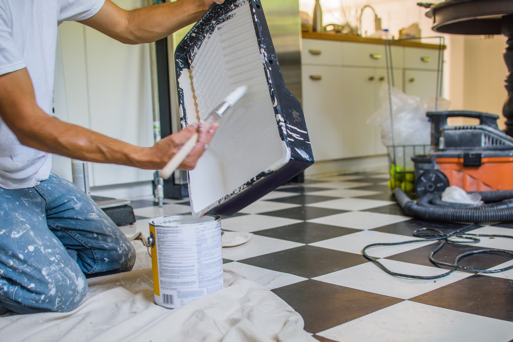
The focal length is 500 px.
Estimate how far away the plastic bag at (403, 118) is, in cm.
224.8
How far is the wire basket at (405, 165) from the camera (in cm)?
228.7
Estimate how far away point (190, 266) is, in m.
0.88
